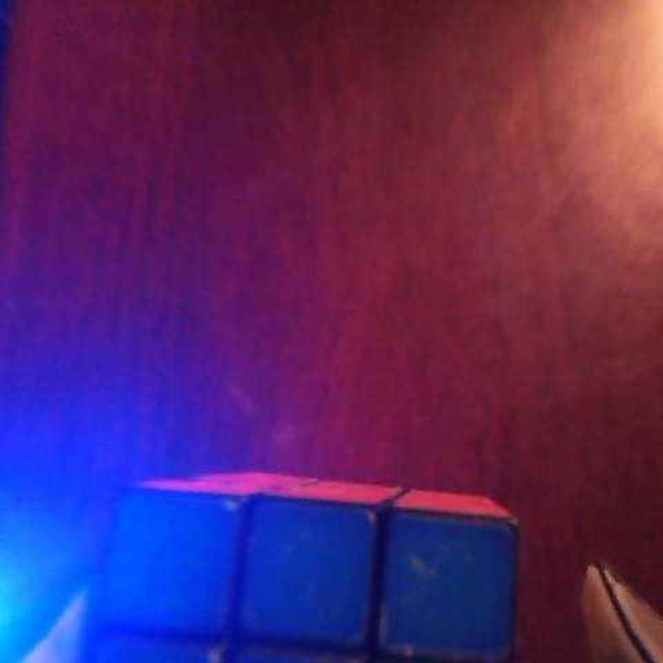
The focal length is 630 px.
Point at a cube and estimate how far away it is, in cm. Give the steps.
Location: (448, 573)
Endpoints: (383, 572), (514, 580)
Apparent size = √((514 − 383)² + (580 − 572)²) = 131 px
Actual size ≈ 1.7 cm
Distance = focal length × actual size / apparent size = 630 × 1.7 / 131 = 8.2 cm
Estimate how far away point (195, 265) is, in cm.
15.8
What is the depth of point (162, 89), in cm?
16.9
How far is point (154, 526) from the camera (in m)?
0.087
